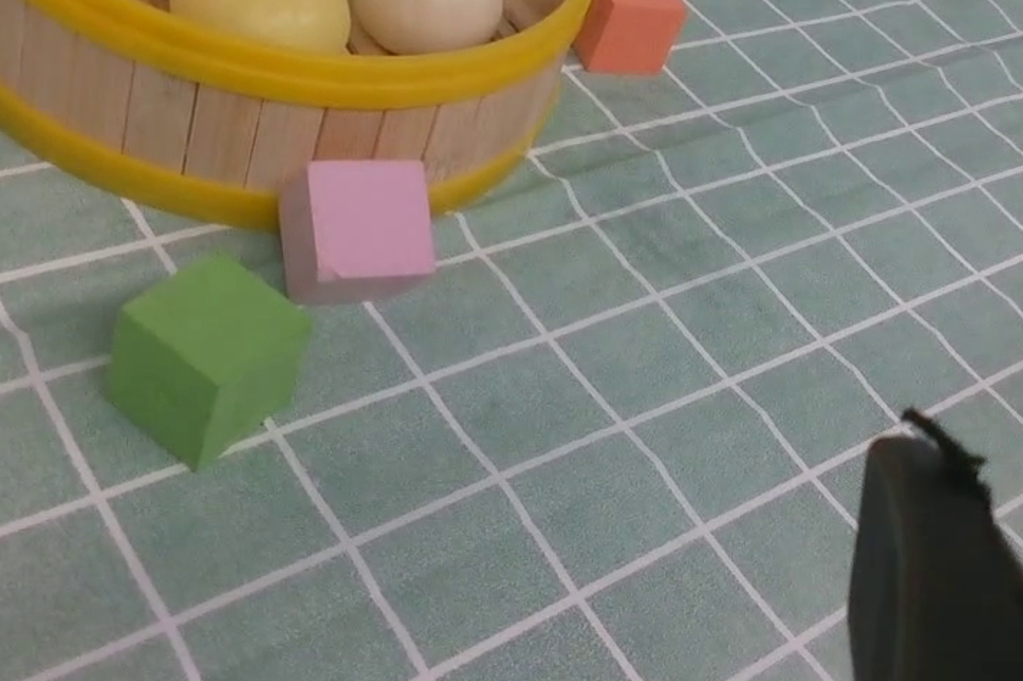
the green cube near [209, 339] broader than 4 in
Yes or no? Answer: no
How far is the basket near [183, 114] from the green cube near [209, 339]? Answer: 8.3 cm
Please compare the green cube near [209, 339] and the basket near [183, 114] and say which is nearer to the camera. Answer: the green cube
